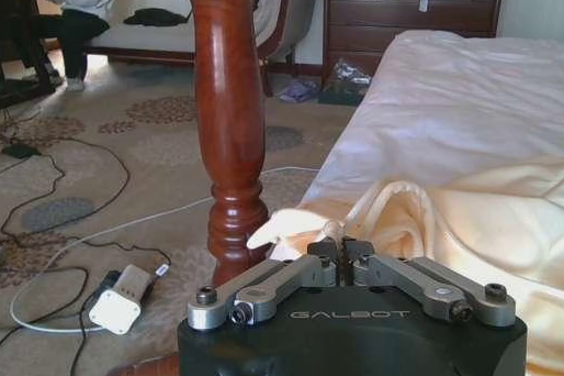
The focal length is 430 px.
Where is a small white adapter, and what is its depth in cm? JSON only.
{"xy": [122, 298], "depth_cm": 104.3}
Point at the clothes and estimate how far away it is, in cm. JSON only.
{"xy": [486, 232], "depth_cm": 26.9}
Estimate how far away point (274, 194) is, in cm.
175.3
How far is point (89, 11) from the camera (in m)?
3.154
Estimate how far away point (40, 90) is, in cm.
295.3
